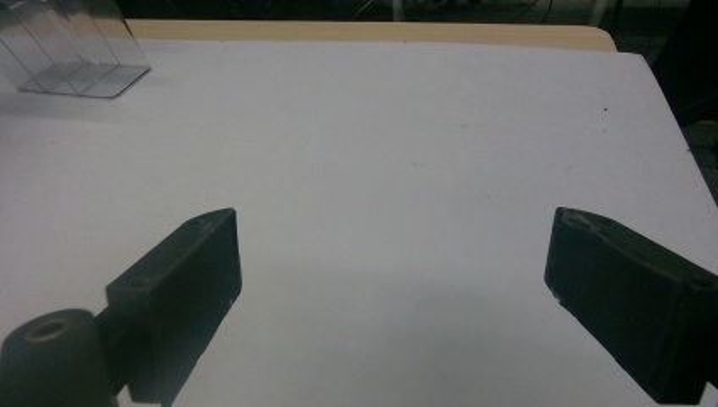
Find the organizer and give the pixel.
Answer:
(73, 51)
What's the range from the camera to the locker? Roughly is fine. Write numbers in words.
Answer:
no locker in view
